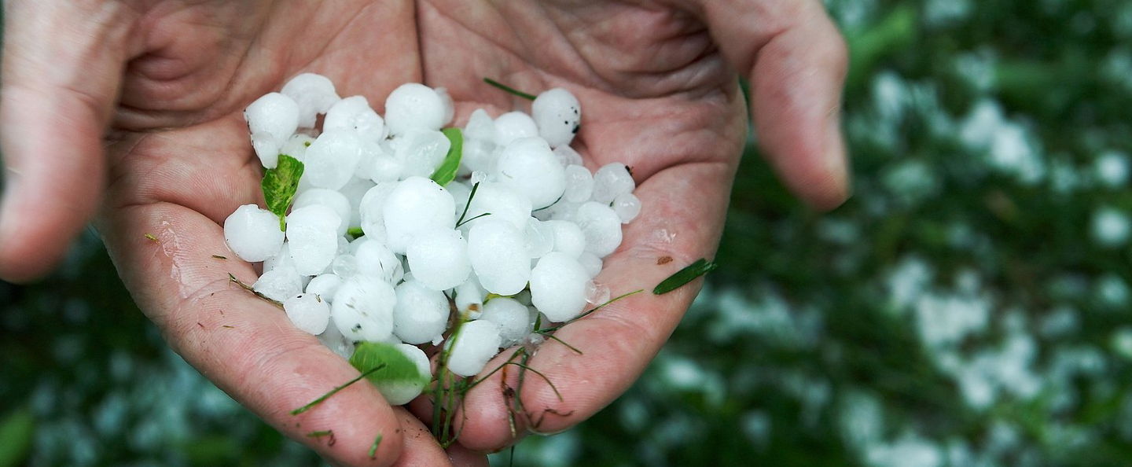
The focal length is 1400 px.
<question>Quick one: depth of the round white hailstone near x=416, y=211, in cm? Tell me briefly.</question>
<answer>33.7 cm.</answer>
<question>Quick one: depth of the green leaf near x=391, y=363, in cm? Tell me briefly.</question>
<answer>30.5 cm.</answer>
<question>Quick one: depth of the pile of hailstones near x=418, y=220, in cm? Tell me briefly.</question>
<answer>33.7 cm.</answer>
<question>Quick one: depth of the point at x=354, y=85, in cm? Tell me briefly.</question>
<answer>38.7 cm.</answer>
